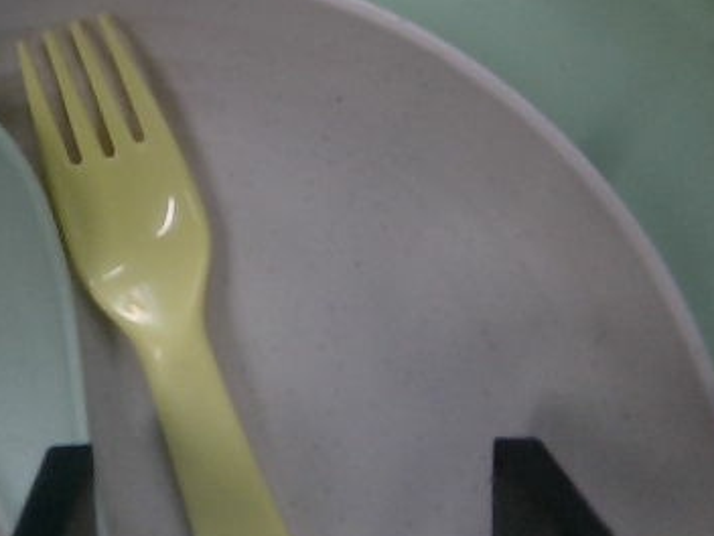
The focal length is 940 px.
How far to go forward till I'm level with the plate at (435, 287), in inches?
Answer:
approx. 0.9 inches
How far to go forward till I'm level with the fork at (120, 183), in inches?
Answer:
approx. 0.8 inches
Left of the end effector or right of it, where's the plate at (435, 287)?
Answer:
right
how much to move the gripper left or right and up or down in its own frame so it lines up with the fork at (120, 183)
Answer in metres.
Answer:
left: 0.031 metres, up: 0.049 metres
